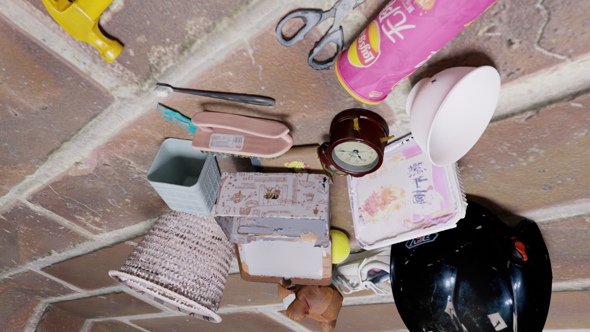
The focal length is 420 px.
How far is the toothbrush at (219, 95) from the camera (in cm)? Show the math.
Edge pixels: (154, 89), (275, 100)
True size parallel to the image plane ≈ 17.1 cm
Size in the image = √((275 - 154)² + (100 - 89)²) = 121 px
Depth = focal length × true size / size in the image = 420 × 17.1 / 121 = 59.4 cm
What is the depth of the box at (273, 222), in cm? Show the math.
Edge pixels: (214, 217), (330, 217)
True size parallel to the image plane ≈ 20.1 cm
Size in the image = 330 - 214 = 116 px
Depth = focal length × true size / size in the image = 420 × 20.1 / 116 = 72.8 cm
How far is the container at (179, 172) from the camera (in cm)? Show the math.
Edge pixels: (183, 139), (183, 212)
True size parallel to the image plane ≈ 12.6 cm
Size in the image = 212 - 139 = 73 px
Depth = focal length × true size / size in the image = 420 × 12.6 / 73 = 72.5 cm
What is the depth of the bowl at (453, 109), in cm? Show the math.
Edge pixels: (452, 67), (452, 163)
True size parallel to the image plane ≈ 10.9 cm
Size in the image = 163 - 67 = 96 px
Depth = focal length × true size / size in the image = 420 × 10.9 / 96 = 47.7 cm
